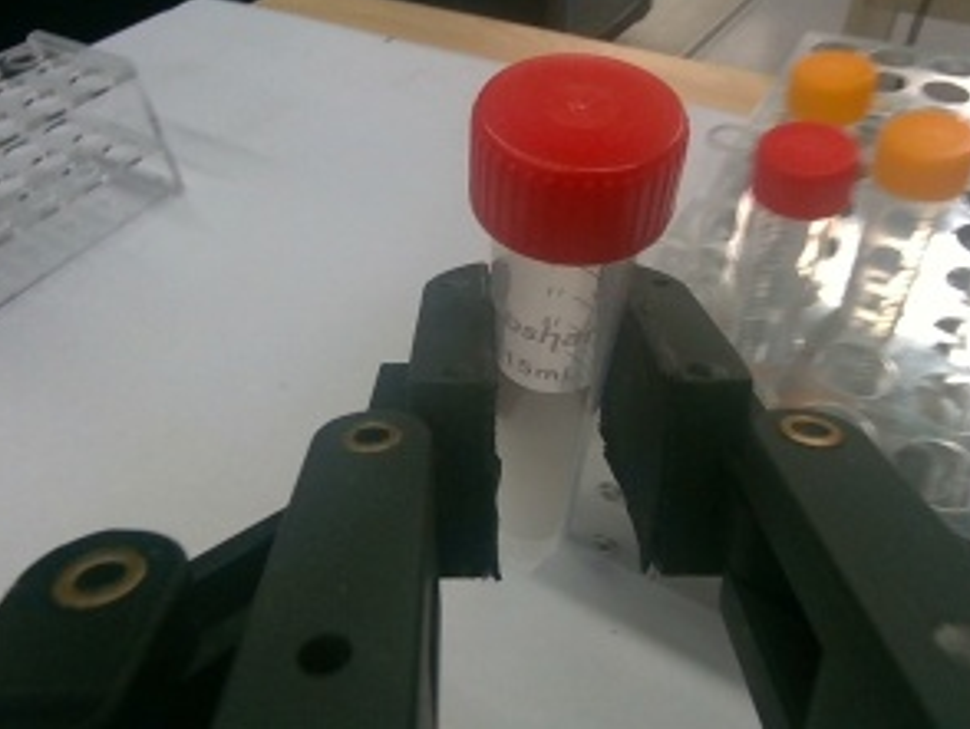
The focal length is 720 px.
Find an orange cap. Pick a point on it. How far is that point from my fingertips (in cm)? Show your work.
Where the fingertips would meet: pixel (554, 374), depth ≈ 11.2 cm
Orange cap: pixel (928, 140), depth ≈ 15.2 cm
Ahead = object depth - fingertip depth = 15.2 - 11.2 = 4.0 cm
Right of the fingertips ≈ 8.3 cm
Down from the fingertips ≈ -4.8 cm
Distance = √(ahead² + right² + down²) = √(4.0² + 8.3² + (-4.8)²) = 10.4 cm
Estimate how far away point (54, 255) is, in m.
0.343
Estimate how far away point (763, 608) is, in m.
0.073
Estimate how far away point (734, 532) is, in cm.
7.9
